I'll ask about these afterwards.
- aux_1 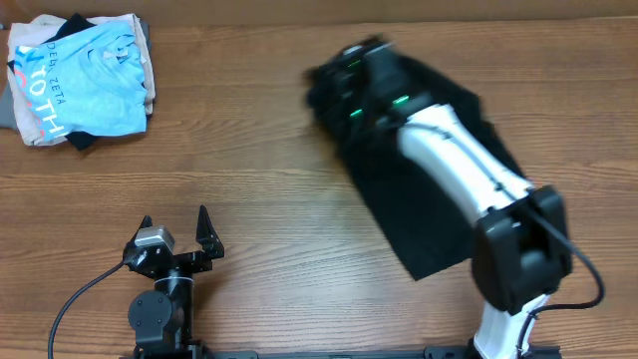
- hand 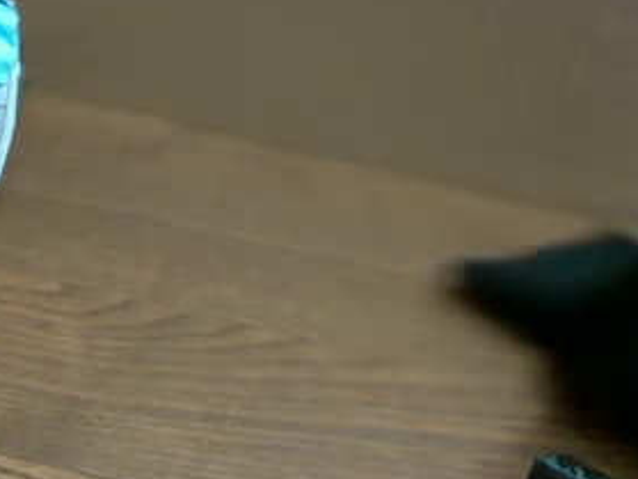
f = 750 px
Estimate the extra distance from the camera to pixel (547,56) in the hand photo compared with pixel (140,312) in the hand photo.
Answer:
8.3 in
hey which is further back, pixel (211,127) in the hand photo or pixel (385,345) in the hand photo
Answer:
pixel (211,127) in the hand photo
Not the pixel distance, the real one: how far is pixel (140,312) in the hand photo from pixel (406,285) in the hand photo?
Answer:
7.1 in
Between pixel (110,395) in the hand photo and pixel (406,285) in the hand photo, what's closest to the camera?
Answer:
pixel (110,395) in the hand photo
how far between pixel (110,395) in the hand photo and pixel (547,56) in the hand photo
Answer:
16.9 in
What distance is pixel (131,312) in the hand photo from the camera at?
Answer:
15.1 in
